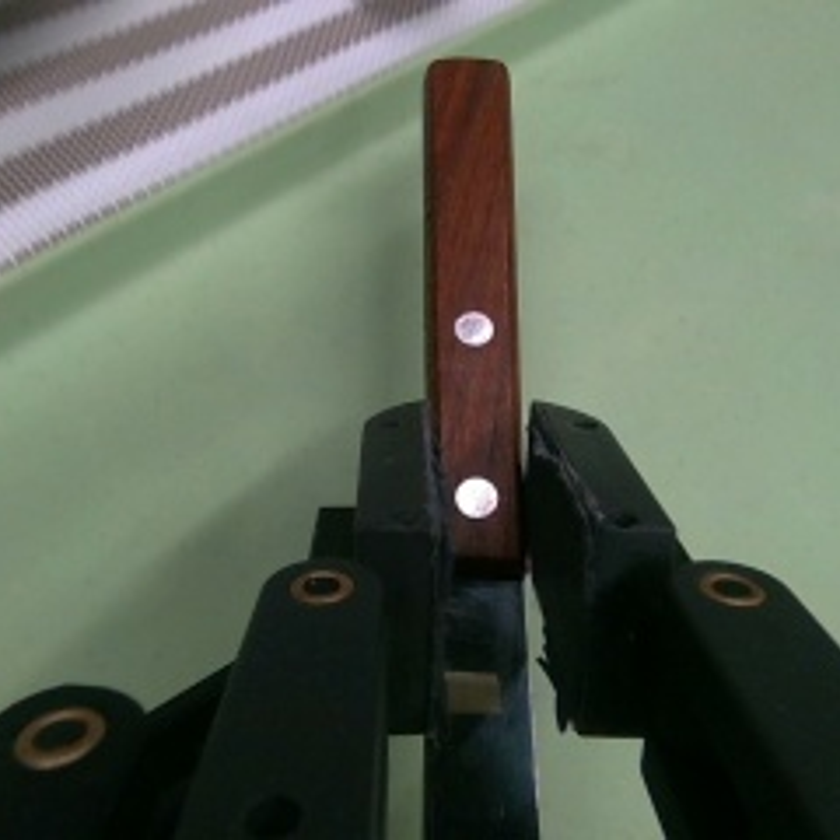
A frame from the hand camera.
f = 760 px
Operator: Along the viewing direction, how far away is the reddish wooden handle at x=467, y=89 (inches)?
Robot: Roughly 5.0 inches from the viewpoint.
